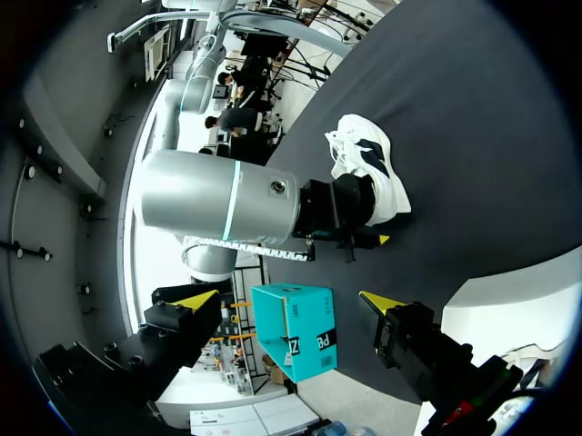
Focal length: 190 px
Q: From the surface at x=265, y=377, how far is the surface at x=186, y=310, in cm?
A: Around 414.3 centimetres, point to point.
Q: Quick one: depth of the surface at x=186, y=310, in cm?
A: The surface at x=186, y=310 sits about 6.6 centimetres away.
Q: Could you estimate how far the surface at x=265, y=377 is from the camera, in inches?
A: 112.8 inches or so.
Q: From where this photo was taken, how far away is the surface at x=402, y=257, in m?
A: The camera is 0.336 metres from the surface at x=402, y=257.
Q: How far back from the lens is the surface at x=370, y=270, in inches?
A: Depth: 16.3 inches.
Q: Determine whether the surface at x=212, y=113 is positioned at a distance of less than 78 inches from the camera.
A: no
